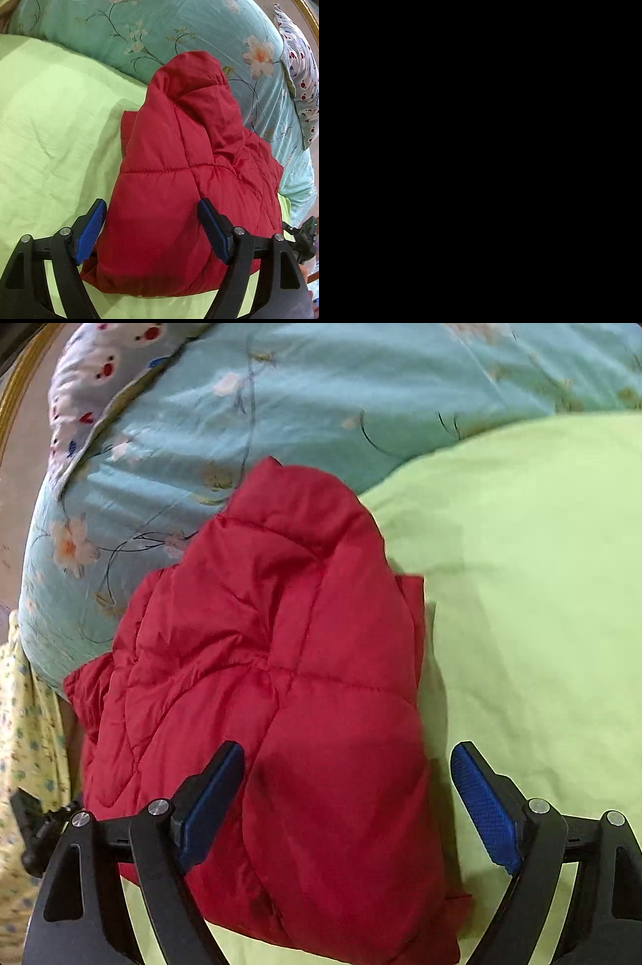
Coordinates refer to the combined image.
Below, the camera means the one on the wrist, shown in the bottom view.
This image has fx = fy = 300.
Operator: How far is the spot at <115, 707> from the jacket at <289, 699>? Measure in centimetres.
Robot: 17.4 cm.
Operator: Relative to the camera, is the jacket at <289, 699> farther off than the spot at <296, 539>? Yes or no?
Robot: No.
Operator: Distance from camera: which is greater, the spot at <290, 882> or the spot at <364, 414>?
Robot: The spot at <364, 414>.
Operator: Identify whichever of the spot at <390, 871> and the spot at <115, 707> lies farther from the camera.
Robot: The spot at <115, 707>.
